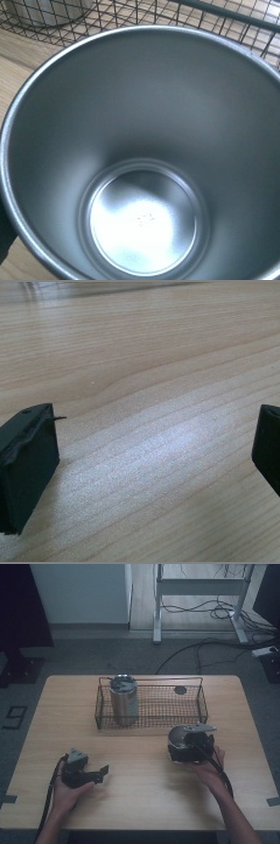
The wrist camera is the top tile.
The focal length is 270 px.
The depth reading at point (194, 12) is 25.8 centimetres.
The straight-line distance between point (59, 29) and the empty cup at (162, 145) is 19.0 centimetres.
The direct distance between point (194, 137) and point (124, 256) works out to 5.2 centimetres.
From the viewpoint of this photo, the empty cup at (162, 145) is 11.0 centimetres away.
